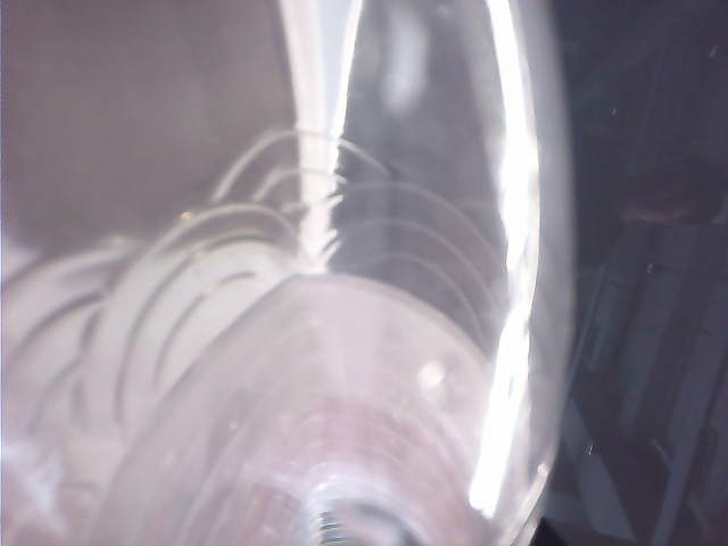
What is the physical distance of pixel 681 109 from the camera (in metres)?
0.38

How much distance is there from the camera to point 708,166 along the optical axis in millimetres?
383

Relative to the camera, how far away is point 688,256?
397mm

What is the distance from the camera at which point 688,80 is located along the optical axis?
0.38 meters

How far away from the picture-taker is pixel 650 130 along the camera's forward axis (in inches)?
15.27

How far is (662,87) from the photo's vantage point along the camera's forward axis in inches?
15.04
